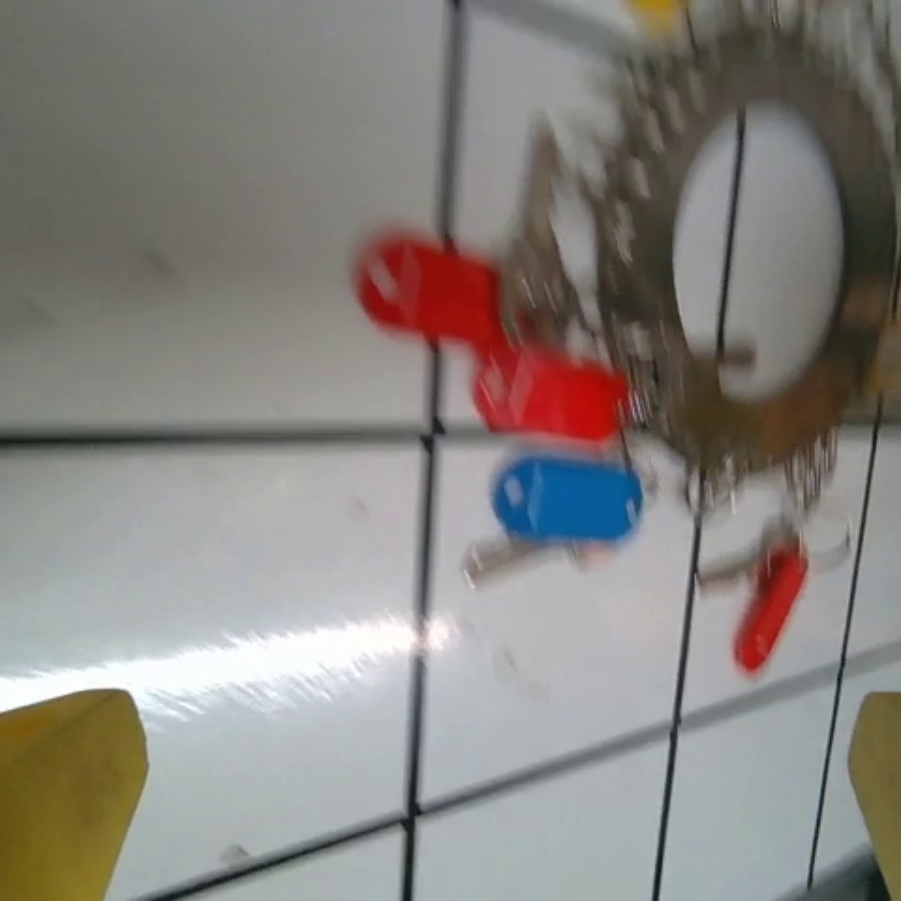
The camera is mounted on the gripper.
[request] If the blue tag at (550, 498) tows the red tag at (783, 577) behind it, which way is the pair heading in the image, left or right?
[reply] Left.
[request] If a vertical line is drawn on the image halfway between the red tag at (783, 577) and the red-tagged key at (530, 389), is the red-tagged key at (530, 389) to its left or right?
[reply] Left.
